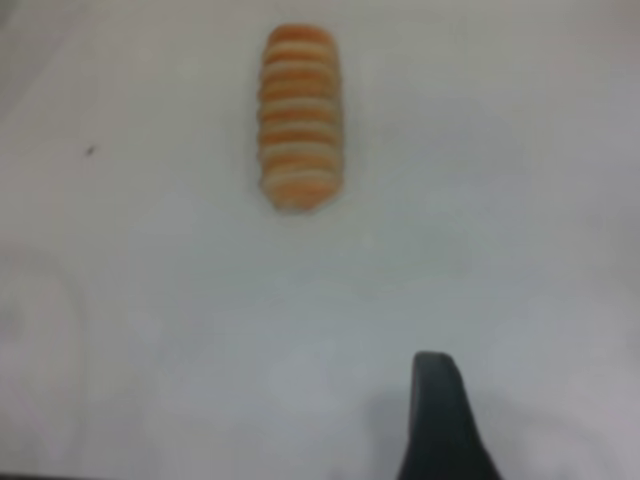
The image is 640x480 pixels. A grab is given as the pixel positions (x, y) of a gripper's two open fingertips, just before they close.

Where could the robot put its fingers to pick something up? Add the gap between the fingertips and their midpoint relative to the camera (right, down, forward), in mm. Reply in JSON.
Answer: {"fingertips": [[245, 123], [356, 120]], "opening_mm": 85, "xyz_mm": [-11, -95, 470]}

